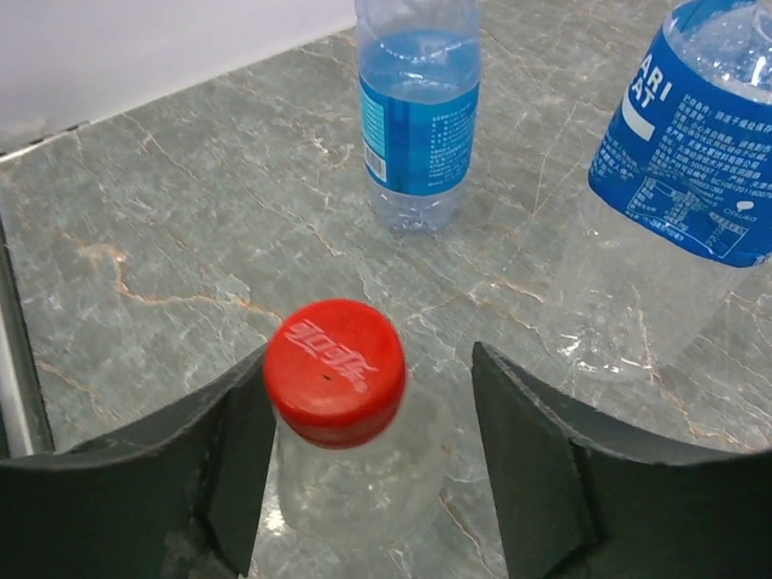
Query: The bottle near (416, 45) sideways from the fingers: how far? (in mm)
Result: 17mm right
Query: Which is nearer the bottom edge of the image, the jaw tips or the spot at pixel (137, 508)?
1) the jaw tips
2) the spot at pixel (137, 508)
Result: 2
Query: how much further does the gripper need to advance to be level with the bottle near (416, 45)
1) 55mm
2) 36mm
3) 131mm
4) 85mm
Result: 3
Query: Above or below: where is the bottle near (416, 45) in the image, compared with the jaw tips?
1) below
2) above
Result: 2
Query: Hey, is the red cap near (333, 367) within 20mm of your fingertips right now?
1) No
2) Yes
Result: 1
